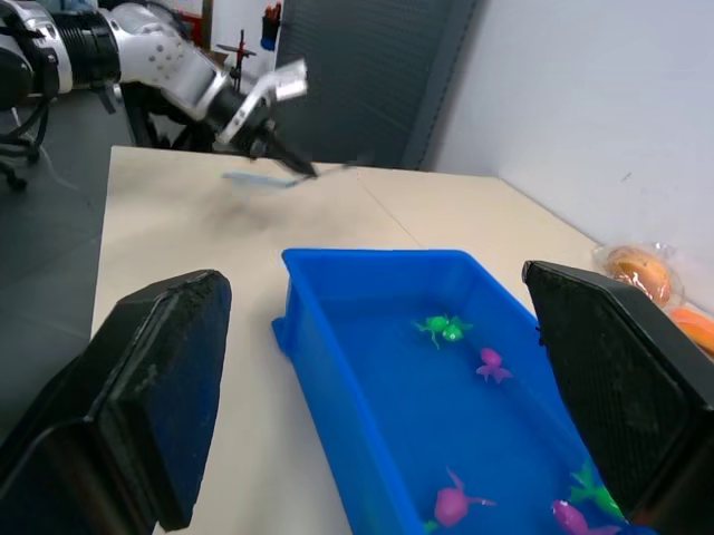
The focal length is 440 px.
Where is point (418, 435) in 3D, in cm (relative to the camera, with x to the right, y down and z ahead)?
(4.3, 11.8, 30.0)

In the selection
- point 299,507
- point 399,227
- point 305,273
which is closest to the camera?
point 299,507

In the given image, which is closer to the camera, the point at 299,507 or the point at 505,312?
the point at 299,507

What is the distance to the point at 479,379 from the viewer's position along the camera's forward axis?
1.176ft

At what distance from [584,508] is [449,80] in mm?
983

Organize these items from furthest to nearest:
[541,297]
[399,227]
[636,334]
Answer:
1. [399,227]
2. [541,297]
3. [636,334]

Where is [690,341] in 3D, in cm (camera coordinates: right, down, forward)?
(4.9, 1.1, 6.3)

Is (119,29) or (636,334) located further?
(119,29)

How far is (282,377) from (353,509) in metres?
0.119

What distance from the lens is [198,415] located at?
74mm

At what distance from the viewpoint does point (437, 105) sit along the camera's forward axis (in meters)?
1.071

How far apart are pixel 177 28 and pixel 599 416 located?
1.532 feet

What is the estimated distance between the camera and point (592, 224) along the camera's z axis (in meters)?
0.777

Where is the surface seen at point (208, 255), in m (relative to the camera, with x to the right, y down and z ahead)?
(-0.156, -0.009, 0.457)

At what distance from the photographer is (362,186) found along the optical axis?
740mm

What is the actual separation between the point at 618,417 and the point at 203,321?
7.2 cm

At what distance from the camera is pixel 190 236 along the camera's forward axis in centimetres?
48.3

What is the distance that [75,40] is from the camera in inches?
13.86

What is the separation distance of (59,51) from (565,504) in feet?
1.613

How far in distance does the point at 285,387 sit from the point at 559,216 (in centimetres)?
69.7

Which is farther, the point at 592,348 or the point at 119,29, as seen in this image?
the point at 119,29

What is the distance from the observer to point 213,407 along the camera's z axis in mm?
83

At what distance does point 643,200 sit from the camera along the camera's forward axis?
27.61 inches
